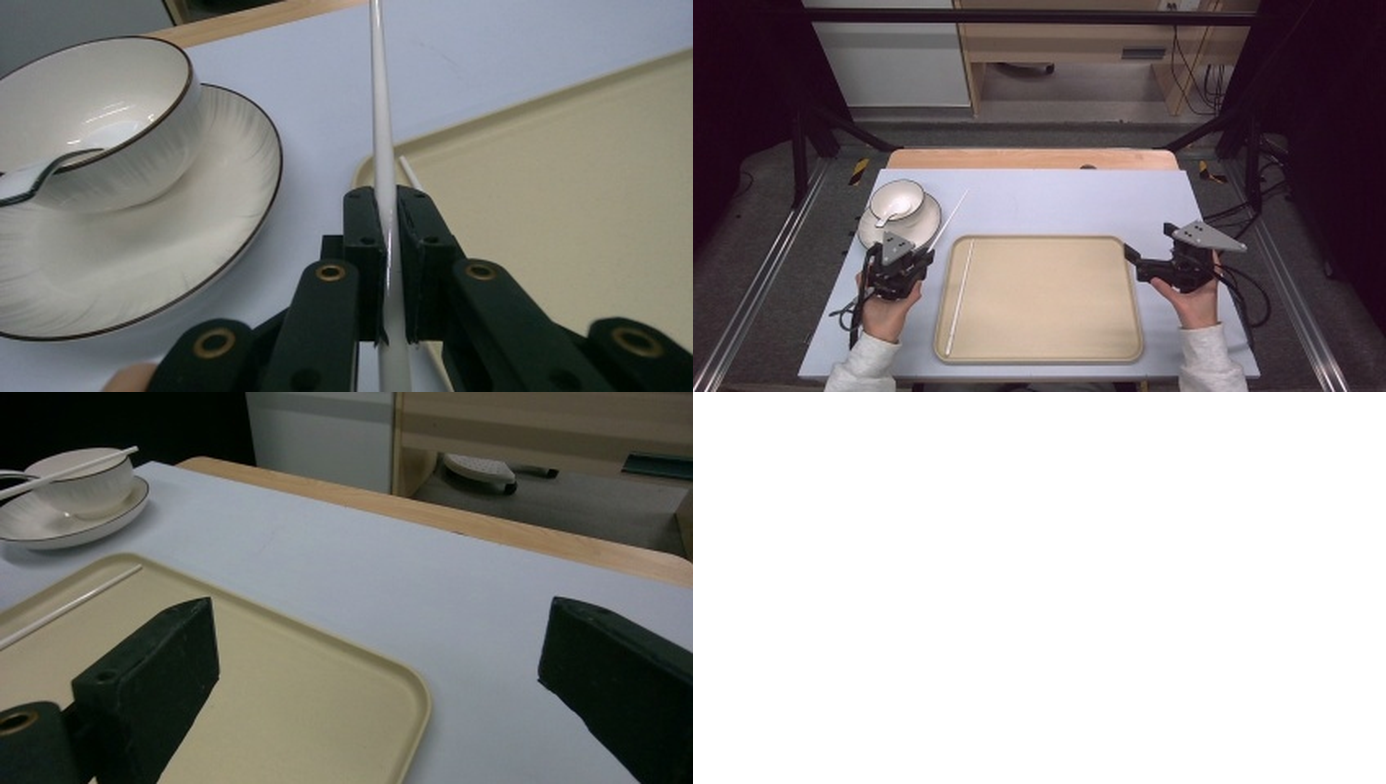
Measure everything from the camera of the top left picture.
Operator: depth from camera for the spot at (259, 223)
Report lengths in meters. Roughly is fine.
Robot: roughly 0.18 meters
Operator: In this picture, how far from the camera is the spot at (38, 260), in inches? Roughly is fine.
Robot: roughly 8 inches
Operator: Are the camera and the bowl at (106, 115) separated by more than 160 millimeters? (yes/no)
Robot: yes
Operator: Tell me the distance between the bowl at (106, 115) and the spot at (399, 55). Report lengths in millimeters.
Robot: roughly 232 millimeters
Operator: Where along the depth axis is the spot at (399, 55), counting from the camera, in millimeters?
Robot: roughly 315 millimeters
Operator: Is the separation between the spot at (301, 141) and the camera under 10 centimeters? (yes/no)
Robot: no
